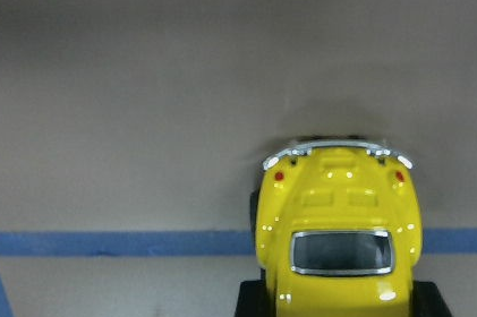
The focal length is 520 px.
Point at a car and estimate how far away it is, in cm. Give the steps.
Position in the image: (335, 216)
Edges: (261, 266), (412, 266)
Size in the image = 412 − 261 = 151 px
Real size ≈ 4.1 cm
Depth = focal length × real size ÷ size in the image = 520 × 4.1 ÷ 151 = 14.1 cm
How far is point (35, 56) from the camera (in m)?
0.15
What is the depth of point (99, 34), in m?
0.15
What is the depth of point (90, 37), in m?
0.15
